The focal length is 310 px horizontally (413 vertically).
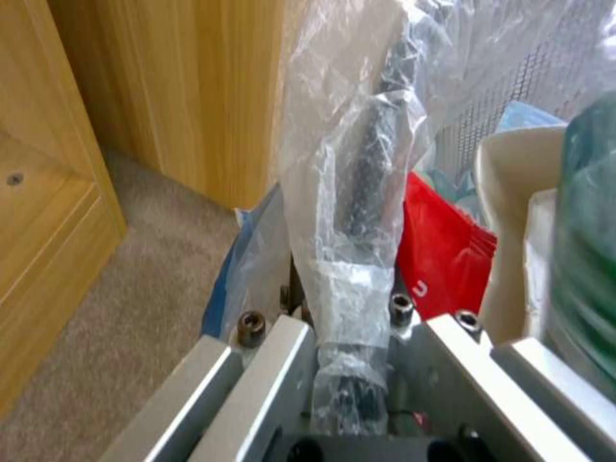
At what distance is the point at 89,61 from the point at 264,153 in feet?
0.81

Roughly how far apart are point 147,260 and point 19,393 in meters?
0.16

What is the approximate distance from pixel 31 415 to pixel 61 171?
0.19 meters

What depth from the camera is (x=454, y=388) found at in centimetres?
7.8

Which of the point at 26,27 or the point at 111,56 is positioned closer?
the point at 26,27

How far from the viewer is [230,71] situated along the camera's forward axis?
0.35 meters

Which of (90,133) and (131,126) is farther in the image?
(131,126)

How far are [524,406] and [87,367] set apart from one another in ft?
1.35

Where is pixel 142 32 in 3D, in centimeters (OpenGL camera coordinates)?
(-18.9, 17.6, -35.5)

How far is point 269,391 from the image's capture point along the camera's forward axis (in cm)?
7.1

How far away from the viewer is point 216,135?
40.0 centimetres

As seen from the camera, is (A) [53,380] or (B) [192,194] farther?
(B) [192,194]

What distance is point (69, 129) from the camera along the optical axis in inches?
12.05

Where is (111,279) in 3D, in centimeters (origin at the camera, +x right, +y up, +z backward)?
(-24.6, -4.2, -39.0)

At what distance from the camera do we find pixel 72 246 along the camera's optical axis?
338mm

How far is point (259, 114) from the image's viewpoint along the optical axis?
363 mm

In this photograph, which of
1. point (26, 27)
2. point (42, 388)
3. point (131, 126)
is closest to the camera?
point (26, 27)

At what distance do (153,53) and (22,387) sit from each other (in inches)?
12.09

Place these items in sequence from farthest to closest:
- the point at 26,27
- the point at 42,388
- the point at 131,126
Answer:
the point at 131,126 → the point at 42,388 → the point at 26,27

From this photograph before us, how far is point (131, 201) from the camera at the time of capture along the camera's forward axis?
1.463 ft

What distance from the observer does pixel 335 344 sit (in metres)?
0.10

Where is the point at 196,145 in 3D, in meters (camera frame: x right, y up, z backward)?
(-0.149, 0.091, -0.420)

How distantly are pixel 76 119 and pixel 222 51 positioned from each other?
0.504 ft
